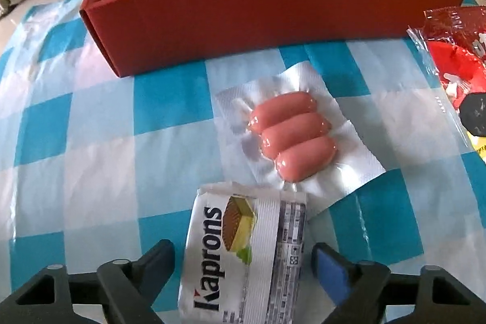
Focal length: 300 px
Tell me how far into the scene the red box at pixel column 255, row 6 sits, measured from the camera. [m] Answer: That's 0.17m.
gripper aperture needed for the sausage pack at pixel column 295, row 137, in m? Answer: 0.07m
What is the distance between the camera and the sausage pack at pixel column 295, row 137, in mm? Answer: Maybe 165mm.
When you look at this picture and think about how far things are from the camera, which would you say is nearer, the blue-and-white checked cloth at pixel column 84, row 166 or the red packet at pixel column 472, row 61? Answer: The red packet.
